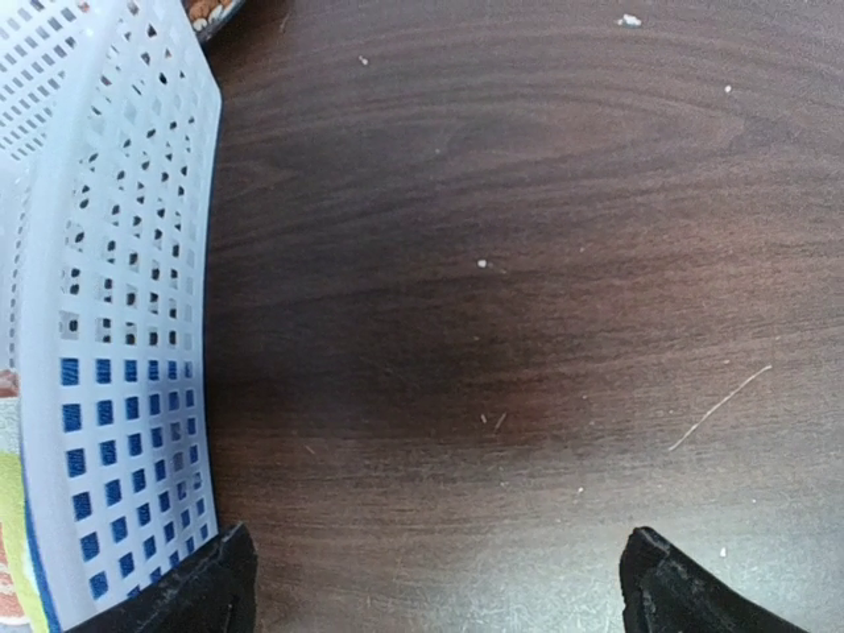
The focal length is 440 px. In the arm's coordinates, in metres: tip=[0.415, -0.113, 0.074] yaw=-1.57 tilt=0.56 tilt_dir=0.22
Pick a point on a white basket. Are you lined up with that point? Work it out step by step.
White basket: pixel (110, 95)
Going straight down, the gripper lands at: (460, 495)
Gap right in the image ≈ -0.092 m
Gap up in the image ≈ 0.118 m
Image right, in the arm's axes = (cos(yaw), sin(yaw)) = (cos(-1.57), sin(-1.57)) = (0.001, -1.000)
Image up, in the arm's axes = (-sin(yaw), cos(yaw)) = (1.000, 0.001)
Move = gap right * image right + gap up * image up = -0.092 * (0.001, -1.000) + 0.118 * (1.000, 0.001) = (0.118, 0.092) m
Target = tip + move = (0.415, -0.113) + (0.118, 0.092) = (0.533, -0.021) m
Distance to move = sqrt(0.118^2 + 0.092^2) = 0.150 m
Lined up (within 0.02 m)? 0.150 >= 0.02, so no
